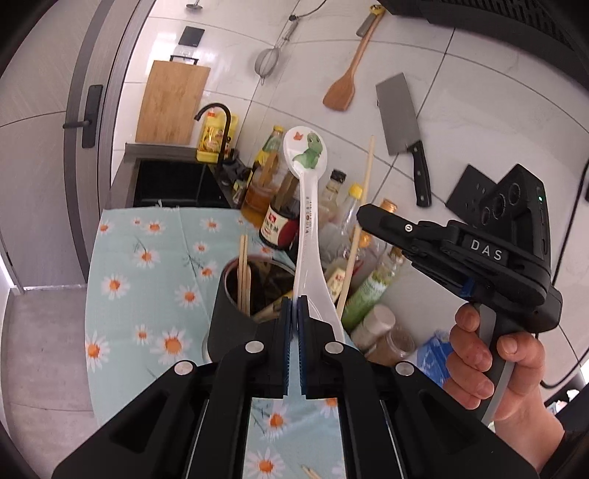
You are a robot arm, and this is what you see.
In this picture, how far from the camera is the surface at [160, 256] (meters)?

That's 0.410 m.

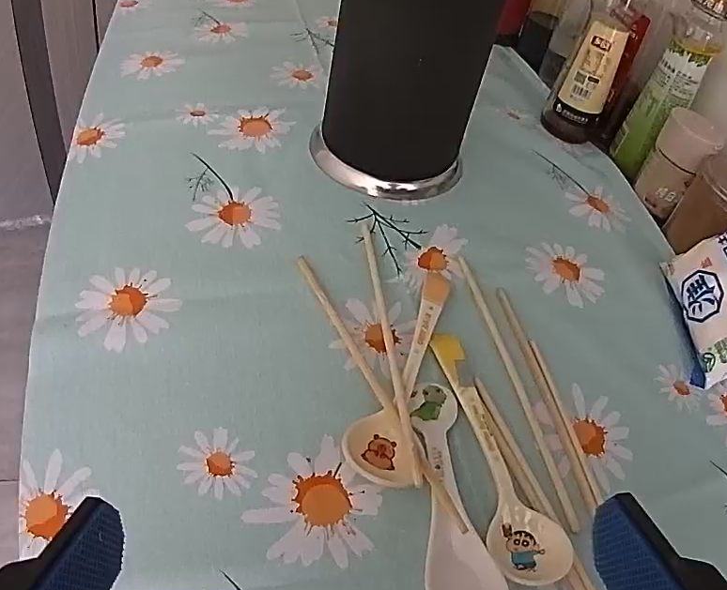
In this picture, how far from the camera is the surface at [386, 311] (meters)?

That's 0.345 m.

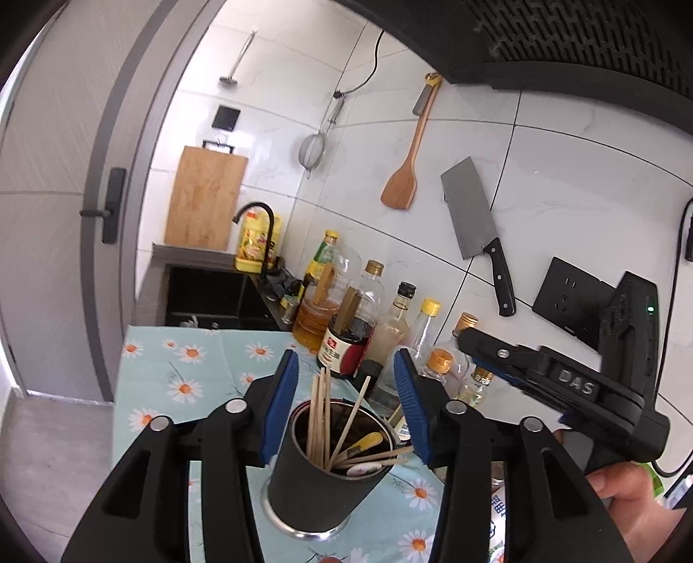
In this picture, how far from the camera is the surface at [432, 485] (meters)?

That's 0.339 m.

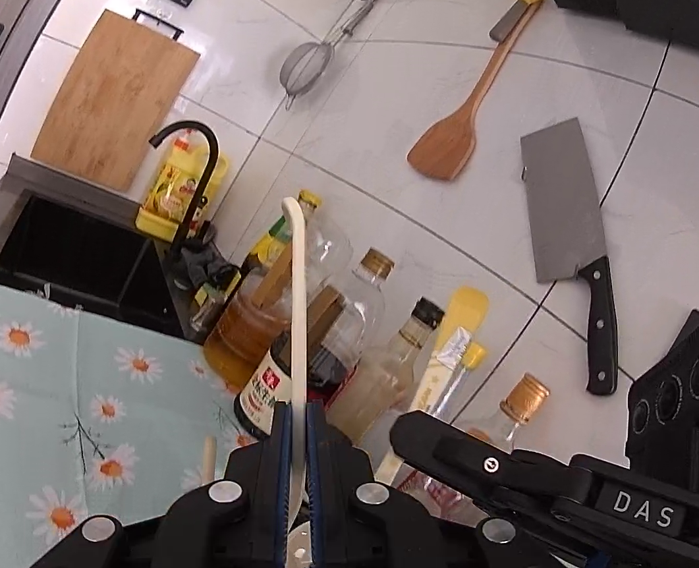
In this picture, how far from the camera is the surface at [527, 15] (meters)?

That's 0.466 m.

